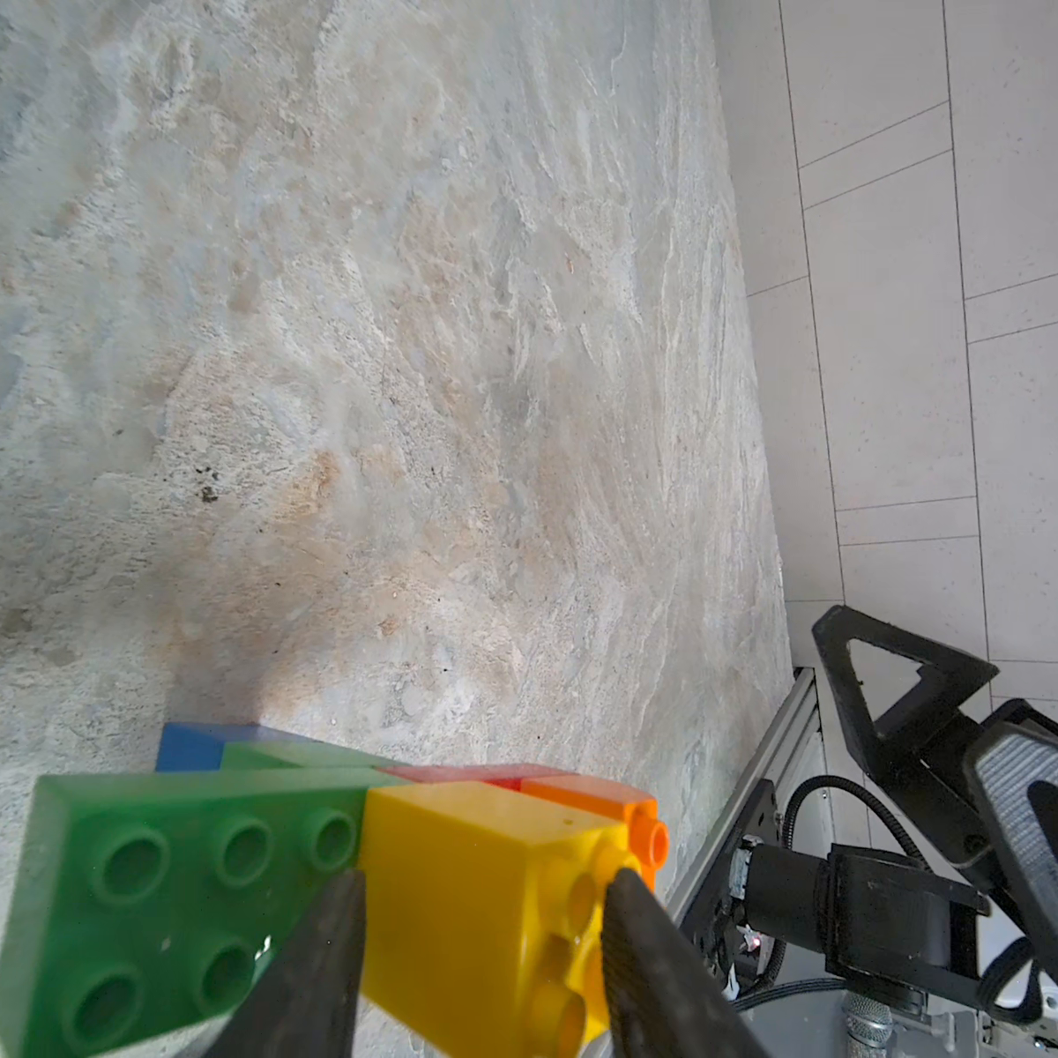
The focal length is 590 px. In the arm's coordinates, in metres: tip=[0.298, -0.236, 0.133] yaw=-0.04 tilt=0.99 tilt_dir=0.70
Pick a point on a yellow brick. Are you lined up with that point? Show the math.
Yellow brick: pixel (488, 868)
Spot straight below the gripper: (484, 890)
Gap right in the image ~ -0.011 m
Gap up in the image ~ 0.009 m
Image right, in the arm's axes = (cos(yaw), sin(yaw)) = (cos(-0.04), sin(-0.04)) = (0.999, -0.040)
Image up, in the arm's axes = (-sin(yaw), cos(yaw)) = (0.040, 0.999)
Move = gap right * image right + gap up * image up = -0.011 * (0.999, -0.040) + 0.009 * (0.040, 0.999) = (-0.011, 0.009) m
Target = tip + move = (0.298, -0.236) + (-0.011, 0.009) = (0.287, -0.227) m
Distance to move = sqrt((-0.011)**2 + 0.009**2) = 0.014 m
Lined up (within 0.02 m)? 0.014 < 0.02, so yes
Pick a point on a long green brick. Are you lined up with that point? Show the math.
Long green brick: pixel (171, 872)
Spot straight below the gripper: (484, 890)
Gap right in the image ~ -0.039 m
Gap up in the image ~ 0.008 m
Image right, in the arm's axes = (cos(yaw), sin(yaw)) = (cos(-0.04), sin(-0.04)) = (0.999, -0.040)
Image up, in the arm's axes = (-sin(yaw), cos(yaw)) = (0.040, 0.999)
Move = gap right * image right + gap up * image up = -0.039 * (0.999, -0.040) + 0.008 * (0.040, 0.999) = (-0.039, 0.010) m
Target = tip + move = (0.298, -0.236) + (-0.039, 0.010) = (0.259, -0.226) m
Distance to move = sqrt((-0.039)**2 + 0.010**2) = 0.040 m
Lined up (within 0.02 m)? 0.040 >= 0.02, so no
